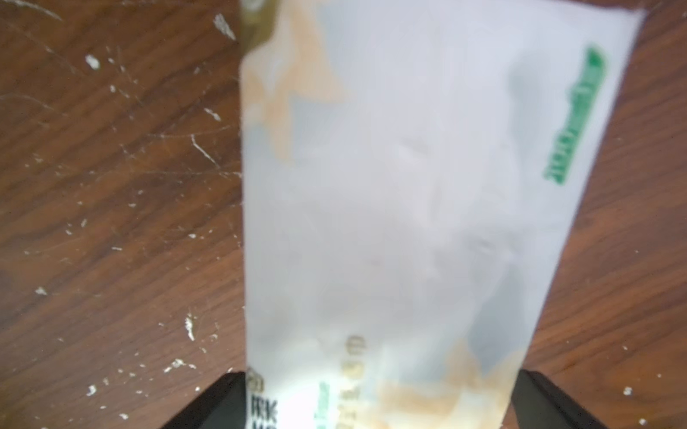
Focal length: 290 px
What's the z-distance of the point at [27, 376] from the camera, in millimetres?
About 191mm
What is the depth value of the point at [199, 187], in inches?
About 6in
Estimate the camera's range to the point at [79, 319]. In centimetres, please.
About 17cm
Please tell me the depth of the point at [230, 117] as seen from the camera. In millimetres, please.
About 131mm
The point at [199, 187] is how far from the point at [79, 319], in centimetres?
About 11cm
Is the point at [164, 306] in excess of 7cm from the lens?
Yep
